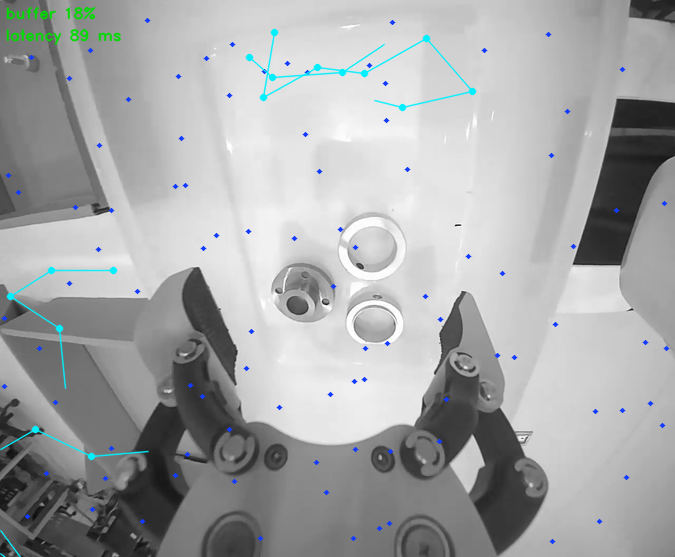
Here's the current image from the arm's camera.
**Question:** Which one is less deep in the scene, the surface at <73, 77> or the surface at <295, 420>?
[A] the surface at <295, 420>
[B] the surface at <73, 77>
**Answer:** B

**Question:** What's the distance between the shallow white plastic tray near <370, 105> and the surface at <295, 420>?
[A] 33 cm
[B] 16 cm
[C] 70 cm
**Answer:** A

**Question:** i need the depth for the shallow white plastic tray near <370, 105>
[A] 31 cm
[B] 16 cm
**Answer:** B

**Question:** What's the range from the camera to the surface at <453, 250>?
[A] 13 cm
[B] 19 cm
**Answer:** B

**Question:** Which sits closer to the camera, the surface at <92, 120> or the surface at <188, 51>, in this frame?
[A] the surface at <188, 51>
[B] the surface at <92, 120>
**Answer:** A

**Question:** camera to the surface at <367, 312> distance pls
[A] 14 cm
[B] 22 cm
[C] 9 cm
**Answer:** B

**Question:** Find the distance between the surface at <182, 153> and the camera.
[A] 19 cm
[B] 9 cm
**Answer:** A

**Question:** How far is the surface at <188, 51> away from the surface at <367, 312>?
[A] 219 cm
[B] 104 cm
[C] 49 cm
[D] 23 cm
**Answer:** D

